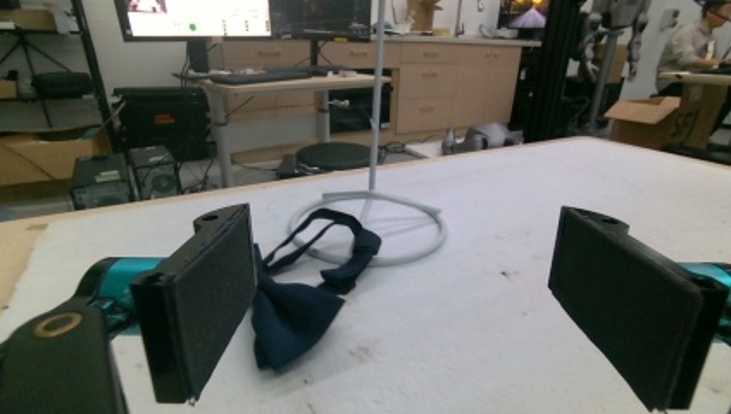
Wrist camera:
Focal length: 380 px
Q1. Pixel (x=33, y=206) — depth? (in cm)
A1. Its depth is about 187.5 centimeters.

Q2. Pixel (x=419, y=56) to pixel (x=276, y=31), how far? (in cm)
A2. Around 148.4 centimeters.

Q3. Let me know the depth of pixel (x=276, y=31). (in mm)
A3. About 1736 millimeters.

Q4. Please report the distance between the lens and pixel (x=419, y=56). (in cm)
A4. Close to 290.8 centimeters.

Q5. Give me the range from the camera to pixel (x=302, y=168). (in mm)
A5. About 1286 millimeters from the camera.

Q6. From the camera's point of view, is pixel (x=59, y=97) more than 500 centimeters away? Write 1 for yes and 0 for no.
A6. 0

